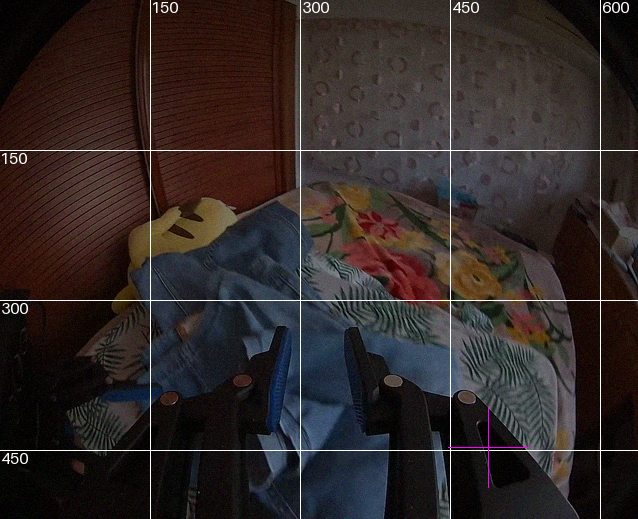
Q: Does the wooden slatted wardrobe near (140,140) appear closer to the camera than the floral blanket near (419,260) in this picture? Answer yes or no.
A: Yes
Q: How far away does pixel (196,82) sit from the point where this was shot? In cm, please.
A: Around 55 cm
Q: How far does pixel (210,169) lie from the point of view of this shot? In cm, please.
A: Around 79 cm
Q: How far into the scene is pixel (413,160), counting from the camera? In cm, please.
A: Around 156 cm
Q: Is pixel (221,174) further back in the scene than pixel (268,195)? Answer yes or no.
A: No
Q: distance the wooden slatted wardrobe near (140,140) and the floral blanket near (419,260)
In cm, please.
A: Around 100 cm
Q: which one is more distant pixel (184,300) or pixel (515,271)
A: Pixel (515,271)
